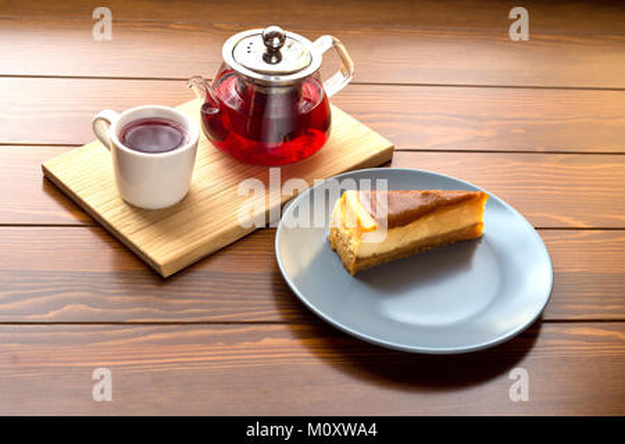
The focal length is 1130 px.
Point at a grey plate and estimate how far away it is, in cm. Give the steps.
Pixel: (422, 282)
Opposite edges: (278, 260), (550, 290)
Size in the image = √((550 - 278)² + (290 - 260)²) = 274 px
Actual size ≈ 20.5 cm
Distance = focal length × actual size / size in the image = 1130 × 20.5 / 274 = 84.5 cm
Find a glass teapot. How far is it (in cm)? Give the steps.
Pixel: (271, 96)
Opposite edges: (211, 140), (342, 45)
Size in the image = √((342 - 211)² + (140 - 45)²) = 162 px
Actual size ≈ 12.9 cm
Distance = focal length × actual size / size in the image = 1130 × 12.9 / 162 = 90.0 cm
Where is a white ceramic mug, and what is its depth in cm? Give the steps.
Pixel: (149, 167)
Opposite edges: (110, 110), (179, 200)
Size in the image = √((179 - 110)² + (200 - 110)²) = 113 px
Actual size ≈ 8.7 cm
Distance = focal length × actual size / size in the image = 1130 × 8.7 / 113 = 87.0 cm
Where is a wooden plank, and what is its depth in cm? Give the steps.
Pixel: (206, 192)
Opposite edges: (89, 214), (392, 156)
Size in the image = √((392 - 89)² + (214 - 156)²) = 309 px
Actual size ≈ 24.5 cm
Distance = focal length × actual size / size in the image = 1130 × 24.5 / 309 = 89.6 cm
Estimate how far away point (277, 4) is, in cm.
114.6
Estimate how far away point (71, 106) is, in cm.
99.5
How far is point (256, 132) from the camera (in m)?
0.90
